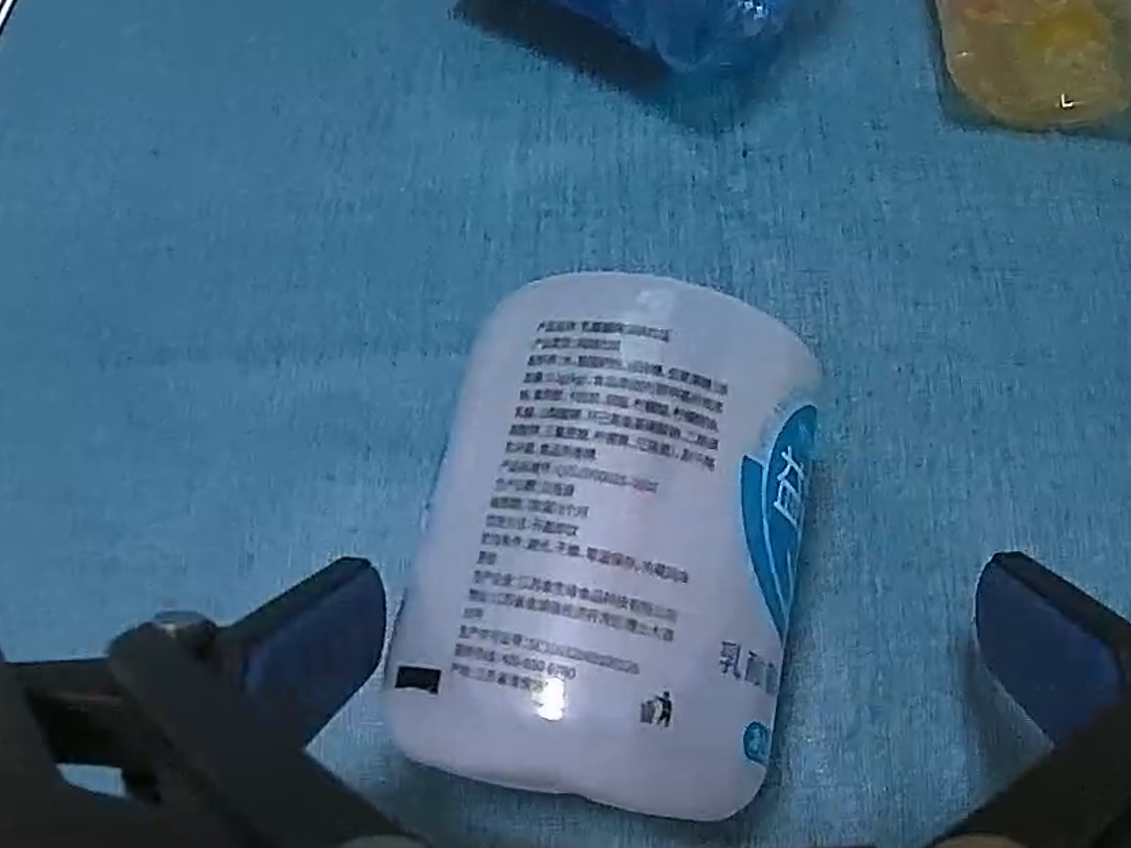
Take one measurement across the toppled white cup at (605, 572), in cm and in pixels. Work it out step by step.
Physical span: about 7.8 cm
Endpoints: (561, 793), (666, 276)
Apparent span = sqrt((666 - 561)^2 + (793 - 276)^2) = 528 px
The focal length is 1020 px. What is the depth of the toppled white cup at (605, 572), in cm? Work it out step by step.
Depth = focal length * physical span / apparent span = 1020 * 7.8 / 528 = 15.1 cm
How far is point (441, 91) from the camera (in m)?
0.249
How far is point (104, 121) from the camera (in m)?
0.246
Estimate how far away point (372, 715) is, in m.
0.178
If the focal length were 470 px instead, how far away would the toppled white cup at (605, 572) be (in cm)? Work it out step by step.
Depth = focal length * physical span / apparent span = 470 * 7.8 / 528 = 6.9 cm
